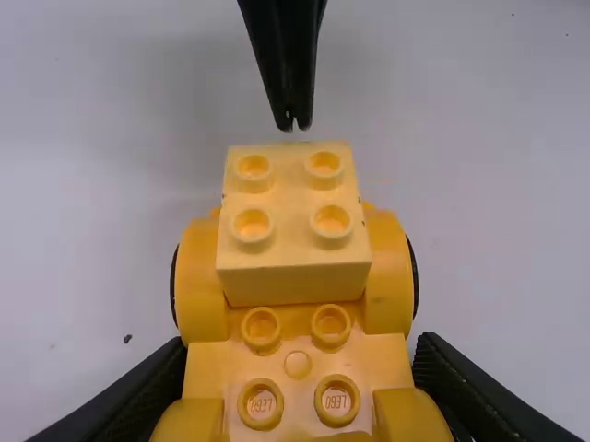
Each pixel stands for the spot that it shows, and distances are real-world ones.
Question: Work out how far point 406,318 is from point 91,131. Roughly is fine. Don't use digits.
Answer: one hundred forty-six millimetres

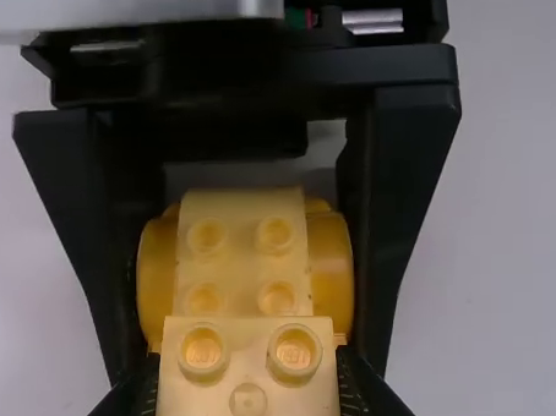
Question: Work out how far point 545,26 is from the yellow four-stud brick at pixel 249,400. Roughly is fine. Don't use digits.
Answer: two hundred seventeen millimetres

